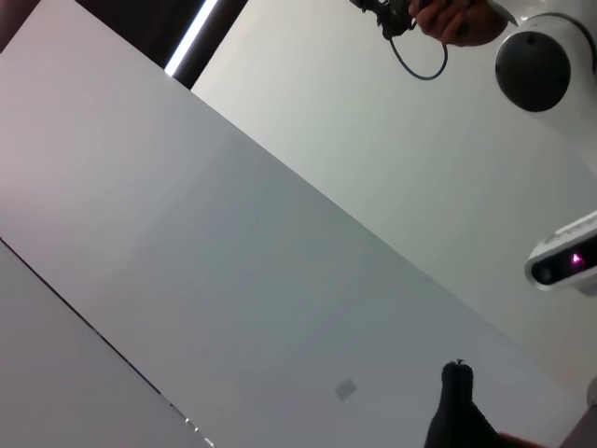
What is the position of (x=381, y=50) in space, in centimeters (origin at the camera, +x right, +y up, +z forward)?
(22.8, 45.3, 147.1)

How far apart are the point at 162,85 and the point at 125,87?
2.92 inches

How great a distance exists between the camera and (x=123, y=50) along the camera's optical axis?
3.636ft

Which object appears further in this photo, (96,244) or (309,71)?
(309,71)

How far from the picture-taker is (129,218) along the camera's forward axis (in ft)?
3.318

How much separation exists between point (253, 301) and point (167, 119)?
38.2 cm

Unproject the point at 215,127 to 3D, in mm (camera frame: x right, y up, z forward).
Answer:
(-140, 181, 1033)

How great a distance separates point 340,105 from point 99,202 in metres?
0.703

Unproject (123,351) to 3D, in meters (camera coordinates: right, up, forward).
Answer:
(-0.279, -0.206, 0.946)

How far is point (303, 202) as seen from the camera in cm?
96.4

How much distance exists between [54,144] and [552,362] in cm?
108.2

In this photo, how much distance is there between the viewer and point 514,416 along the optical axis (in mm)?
823

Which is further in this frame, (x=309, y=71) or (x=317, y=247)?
(x=309, y=71)

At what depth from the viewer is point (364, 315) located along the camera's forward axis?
0.898 metres

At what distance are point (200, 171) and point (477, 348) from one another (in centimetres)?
54.6

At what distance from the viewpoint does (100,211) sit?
1.024m

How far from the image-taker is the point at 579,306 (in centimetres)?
119.0

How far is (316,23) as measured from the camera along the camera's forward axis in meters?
1.540

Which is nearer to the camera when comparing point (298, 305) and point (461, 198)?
point (298, 305)

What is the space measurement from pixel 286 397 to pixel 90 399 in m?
0.295

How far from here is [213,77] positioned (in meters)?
1.653
